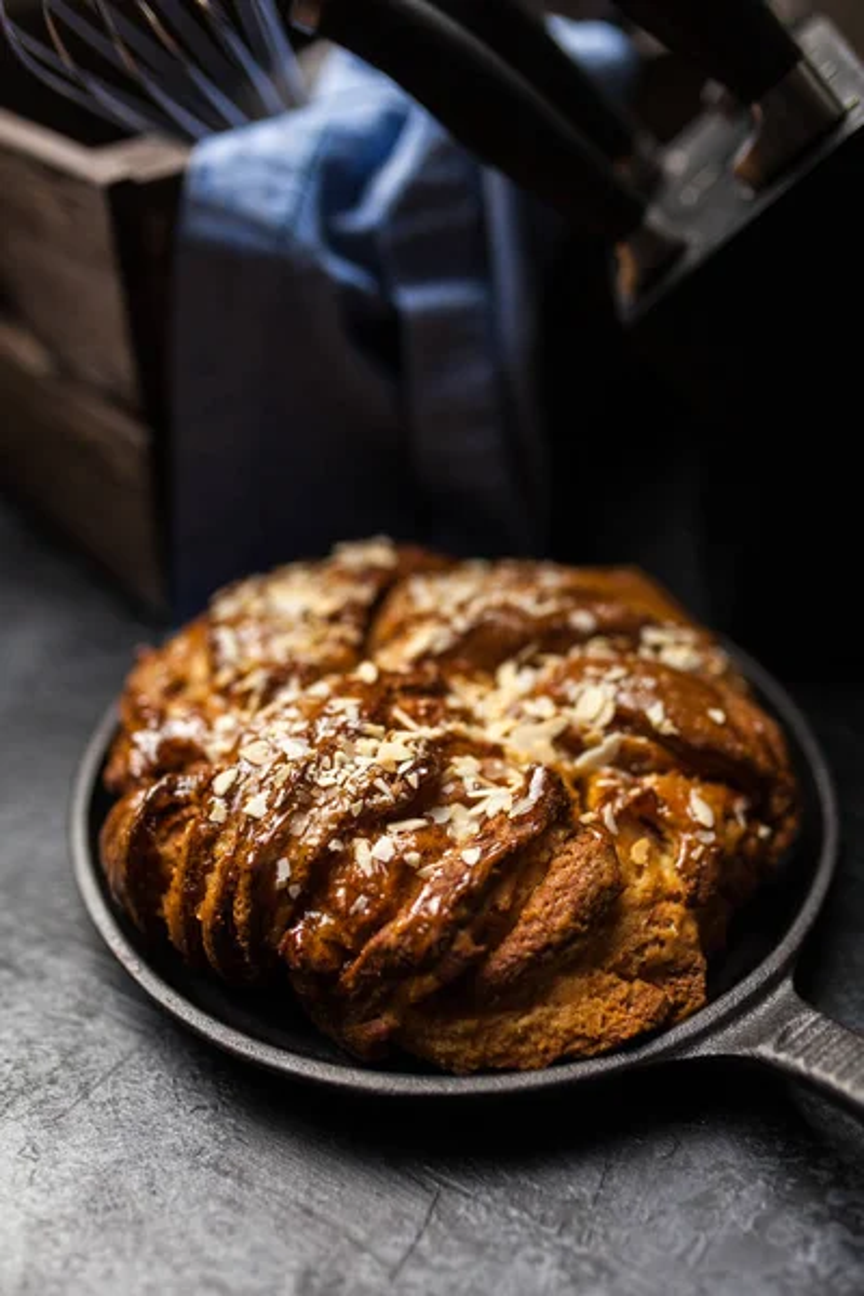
The baked bread at (446, 800) is at a depth of 61.4 centimeters.
The blue linen napkin at (359, 335) is at a depth of 82.9 centimeters.
The black skillet rim at (433, 1081) is at a depth of 57.5 centimeters.
To fit around the black skillet rim at (433, 1081), the fingers should spread 20.6 centimeters.
For the baked bread at (446, 800), the width is 21.5 centimeters.
